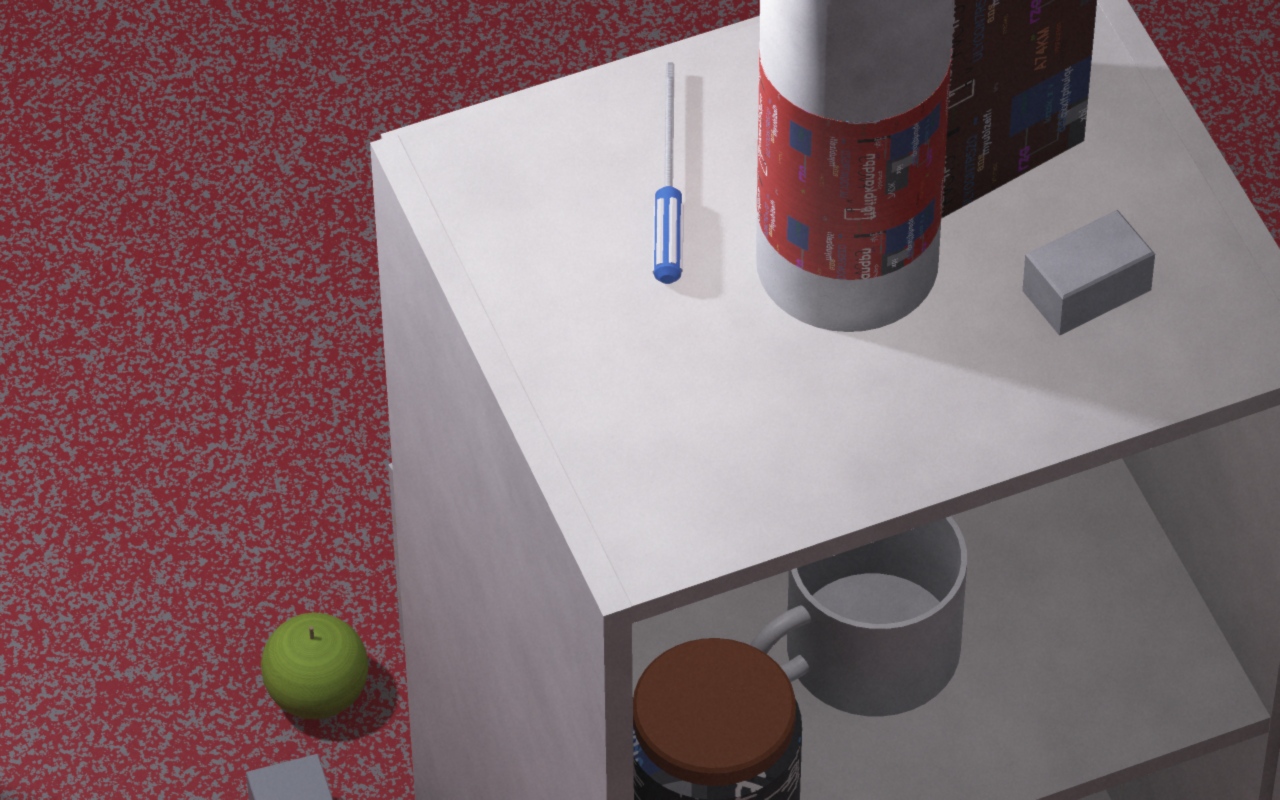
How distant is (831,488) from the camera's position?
258.9cm

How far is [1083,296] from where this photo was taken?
2.627 m

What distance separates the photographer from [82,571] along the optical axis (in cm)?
329.4

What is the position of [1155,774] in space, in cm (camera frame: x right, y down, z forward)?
(28.6, 20.8, 308.0)

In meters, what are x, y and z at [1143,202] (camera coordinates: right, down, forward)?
(0.244, -0.096, 2.691)

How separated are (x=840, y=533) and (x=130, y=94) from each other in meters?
1.063

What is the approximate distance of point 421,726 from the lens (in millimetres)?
3089

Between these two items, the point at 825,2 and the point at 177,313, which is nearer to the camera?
the point at 825,2

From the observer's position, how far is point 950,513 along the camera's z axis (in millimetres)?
2594

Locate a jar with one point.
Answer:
[716,725]

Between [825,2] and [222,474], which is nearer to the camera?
[825,2]

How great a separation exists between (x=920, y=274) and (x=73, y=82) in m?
1.027

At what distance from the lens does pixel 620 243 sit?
2.678 meters

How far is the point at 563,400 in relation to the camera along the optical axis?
262.1 centimetres

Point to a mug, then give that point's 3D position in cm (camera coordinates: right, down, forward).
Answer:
(877, 621), at (12.4, 11.5, 289.3)

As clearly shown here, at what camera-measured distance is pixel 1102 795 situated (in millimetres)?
3178

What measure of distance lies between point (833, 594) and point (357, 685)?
40.5 centimetres

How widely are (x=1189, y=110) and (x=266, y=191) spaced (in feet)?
2.945

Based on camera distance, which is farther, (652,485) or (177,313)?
(177,313)
